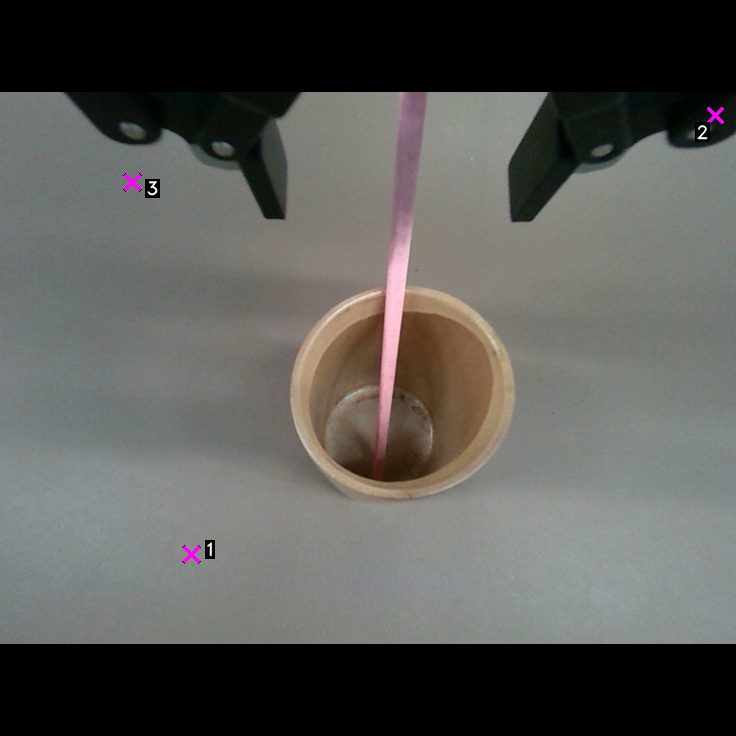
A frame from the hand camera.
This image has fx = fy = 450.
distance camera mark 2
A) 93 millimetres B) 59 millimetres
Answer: A
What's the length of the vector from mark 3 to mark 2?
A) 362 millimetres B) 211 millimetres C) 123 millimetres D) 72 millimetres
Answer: A
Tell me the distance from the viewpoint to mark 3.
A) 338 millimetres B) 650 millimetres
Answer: A
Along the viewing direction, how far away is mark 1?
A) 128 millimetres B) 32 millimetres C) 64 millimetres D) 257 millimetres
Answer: D
